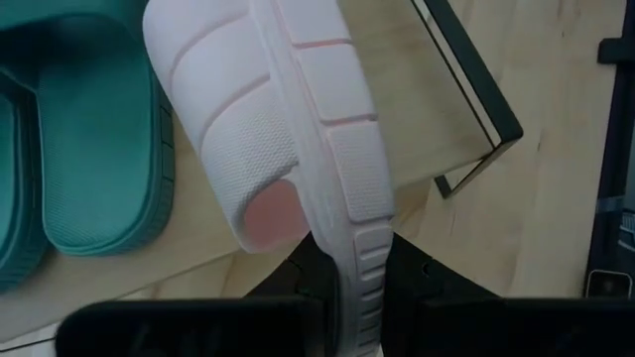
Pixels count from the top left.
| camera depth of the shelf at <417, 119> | 0.199 m |
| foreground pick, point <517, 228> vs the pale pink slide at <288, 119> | the pale pink slide at <288, 119> |
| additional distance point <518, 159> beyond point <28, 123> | 0.108 m |
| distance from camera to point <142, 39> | 0.212 m |
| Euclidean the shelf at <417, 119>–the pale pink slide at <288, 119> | 0.145 m |
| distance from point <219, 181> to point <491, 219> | 0.307 m |
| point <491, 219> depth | 0.316 m |
